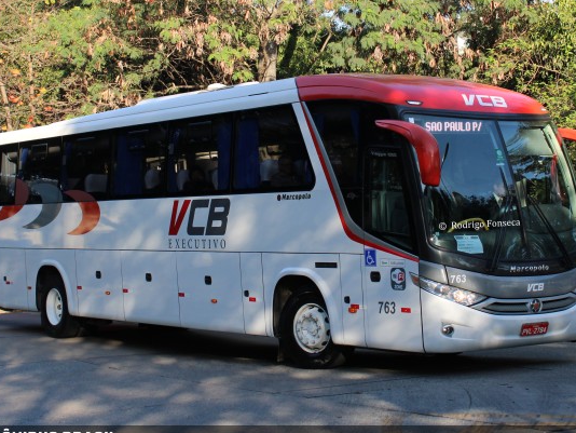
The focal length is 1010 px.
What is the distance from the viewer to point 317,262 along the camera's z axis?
12.1 meters

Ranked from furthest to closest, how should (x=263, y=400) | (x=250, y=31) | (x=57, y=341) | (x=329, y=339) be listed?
(x=250, y=31), (x=57, y=341), (x=329, y=339), (x=263, y=400)

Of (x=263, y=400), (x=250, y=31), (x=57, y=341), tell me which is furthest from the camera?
(x=250, y=31)

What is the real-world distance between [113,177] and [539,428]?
936cm

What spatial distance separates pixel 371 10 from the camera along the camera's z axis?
73.5 feet

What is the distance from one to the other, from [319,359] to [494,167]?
3099 mm

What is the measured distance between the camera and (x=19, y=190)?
18.4 m

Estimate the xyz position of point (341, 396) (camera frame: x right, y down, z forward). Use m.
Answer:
(0.53, 1.78, 10.02)

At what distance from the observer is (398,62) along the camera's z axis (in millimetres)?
23466

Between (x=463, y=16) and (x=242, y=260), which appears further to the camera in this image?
(x=463, y=16)

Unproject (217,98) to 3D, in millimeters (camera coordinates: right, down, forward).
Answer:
(-965, -1606, 13815)

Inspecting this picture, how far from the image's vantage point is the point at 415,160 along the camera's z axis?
11.0 meters

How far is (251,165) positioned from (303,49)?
1482cm

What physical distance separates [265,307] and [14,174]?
761 centimetres

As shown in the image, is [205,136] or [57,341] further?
[57,341]

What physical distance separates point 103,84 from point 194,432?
18047 millimetres

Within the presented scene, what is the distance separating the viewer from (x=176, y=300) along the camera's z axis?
14.5 m

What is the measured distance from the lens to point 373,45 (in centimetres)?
2264

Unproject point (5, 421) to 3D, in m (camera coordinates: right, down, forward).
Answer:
(-2.54, 1.84, 9.17)

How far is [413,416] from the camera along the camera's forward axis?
8.80m

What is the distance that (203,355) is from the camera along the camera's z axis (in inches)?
571

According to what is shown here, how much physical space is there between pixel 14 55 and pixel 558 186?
2278 centimetres
